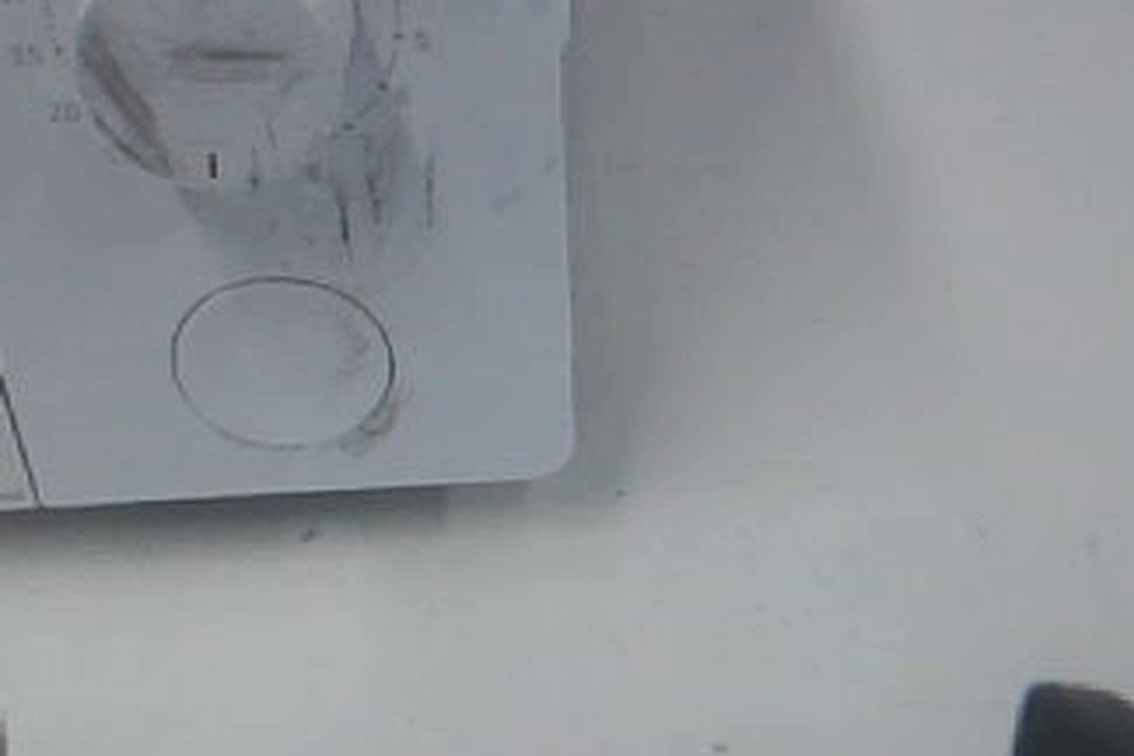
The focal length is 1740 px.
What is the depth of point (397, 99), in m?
0.253
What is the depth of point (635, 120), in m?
0.426
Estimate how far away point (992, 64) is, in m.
0.438
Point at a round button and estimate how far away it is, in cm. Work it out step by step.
Position in the image: (281, 358)
Edges: (176, 364), (393, 364)
Span in pixels = 393 - 176 = 217 px
Actual span ≈ 3.5 cm
Distance = focal length * actual span / span in pixels = 1740 * 3.5 / 217 = 28.1 cm
